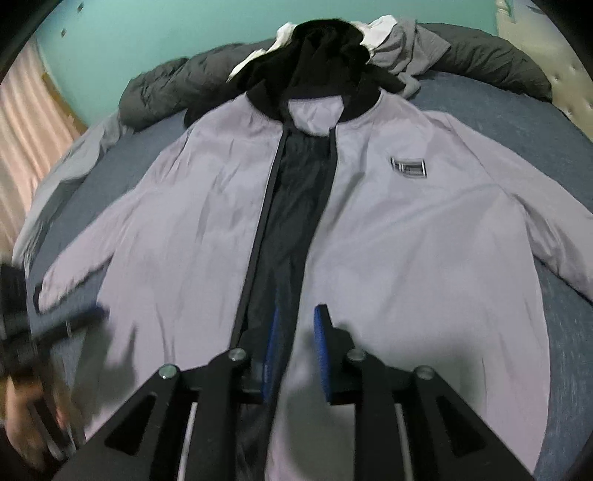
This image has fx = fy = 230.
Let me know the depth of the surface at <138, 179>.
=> 41.9 cm
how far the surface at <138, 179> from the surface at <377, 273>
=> 53.2 cm
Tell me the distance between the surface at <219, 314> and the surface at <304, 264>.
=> 8.4 cm
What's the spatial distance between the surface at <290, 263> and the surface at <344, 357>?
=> 12.0 cm
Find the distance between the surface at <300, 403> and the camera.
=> 13.3 cm
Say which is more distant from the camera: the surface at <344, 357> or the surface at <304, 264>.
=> the surface at <304, 264>
